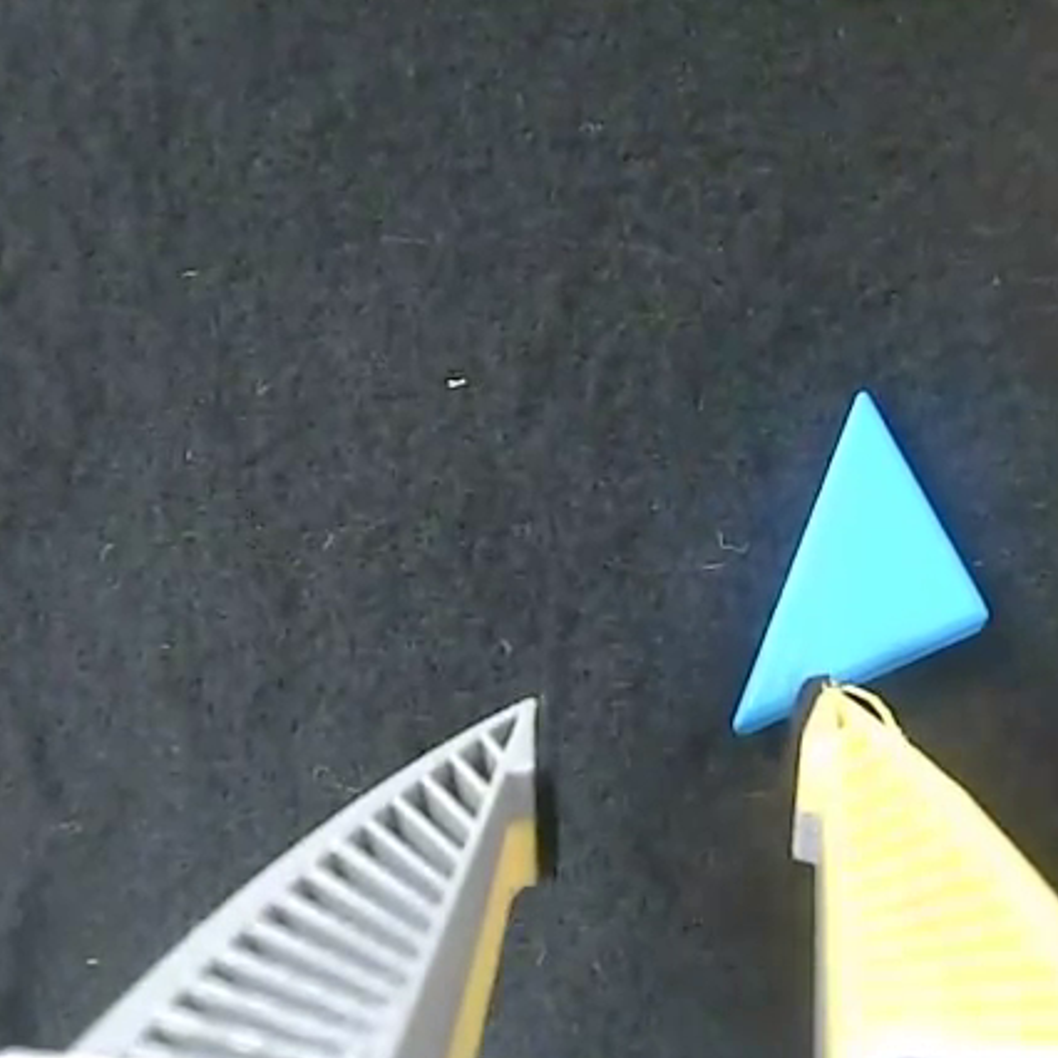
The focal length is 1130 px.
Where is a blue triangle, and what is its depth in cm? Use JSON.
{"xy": [868, 582], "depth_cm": 14.0}
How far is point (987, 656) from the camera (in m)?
0.141
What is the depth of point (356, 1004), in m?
0.087
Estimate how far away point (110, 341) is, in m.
0.187
